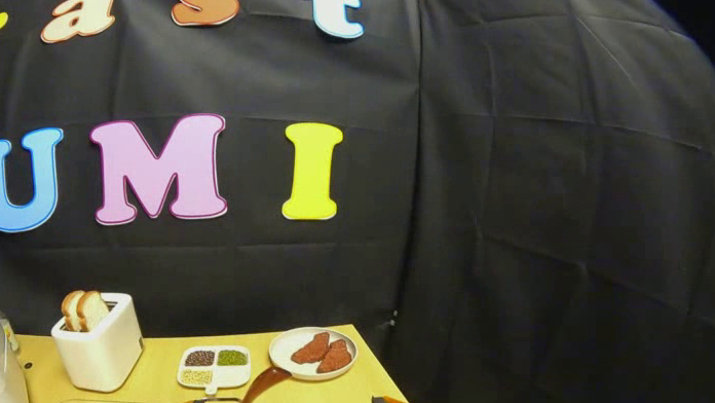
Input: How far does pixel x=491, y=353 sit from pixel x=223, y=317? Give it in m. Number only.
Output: 0.772
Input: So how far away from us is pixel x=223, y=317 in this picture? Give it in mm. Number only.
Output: 827
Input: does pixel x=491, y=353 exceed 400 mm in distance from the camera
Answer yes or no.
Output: Yes.
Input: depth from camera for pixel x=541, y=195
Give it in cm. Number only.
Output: 73.9
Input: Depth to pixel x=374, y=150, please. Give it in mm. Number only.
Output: 1007
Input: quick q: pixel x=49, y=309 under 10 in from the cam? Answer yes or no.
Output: No.
